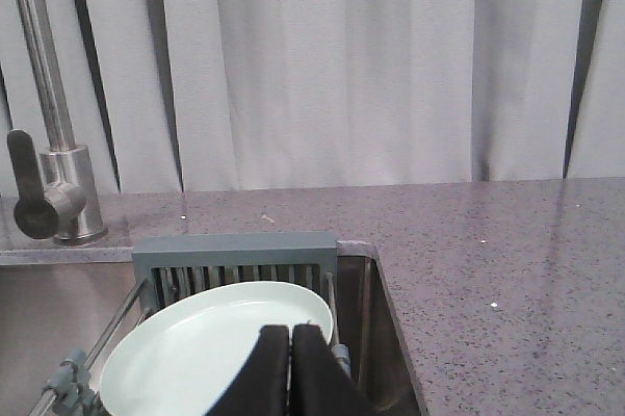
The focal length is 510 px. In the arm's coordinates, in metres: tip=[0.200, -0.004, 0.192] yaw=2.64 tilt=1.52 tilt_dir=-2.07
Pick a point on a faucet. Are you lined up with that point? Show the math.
Faucet: pixel (57, 207)
Going straight down, the gripper lands: below the picture
Gap right in the picture ≈ -0.210 m
Gap up in the picture ≈ 0.337 m
Picture right, in the arm's axes = (cos(yaw), sin(yaw)) = (cos(2.64), sin(2.64)) = (-0.877, 0.481)
Picture up, in the arm's axes = (-sin(yaw), cos(yaw)) = (-0.481, -0.877)
Move = gap right * picture right + gap up * picture up = -0.210 * (-0.877, 0.481) + 0.337 * (-0.481, -0.877) = (0.022, -0.397) m
New position = tip + move = (0.200, -0.004) + (0.022, -0.397) = (0.222, -0.401) m
Distance to move = sqrt(0.022^2 + (-0.397)^2) = 0.398 m
Lined up (within 0.02 m)? 0.398 >= 0.02, so no
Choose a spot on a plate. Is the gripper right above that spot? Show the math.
Plate: pixel (168, 371)
Going straight down, the gripper lands: below the picture
Gap right in the picture ≈ -0.102 m
Gap up in the picture ≈ 0.235 m
Picture right, in the arm's axes = (cos(yaw), sin(yaw)) = (cos(2.64), sin(2.64)) = (-0.877, 0.481)
Picture up, in the arm's axes = (-sin(yaw), cos(yaw)) = (-0.481, -0.877)
Move = gap right * picture right + gap up * picture up = -0.102 * (-0.877, 0.481) + 0.235 * (-0.481, -0.877) = (-0.024, -0.255) m
New position = tip + move = (0.200, -0.004) + (-0.024, -0.255) = (0.176, -0.259) m
Distance to move = sqrt((-0.024)^2 + (-0.255)^2) = 0.256 m
Lined up (within 0.02 m)? 0.256 >= 0.02, so no
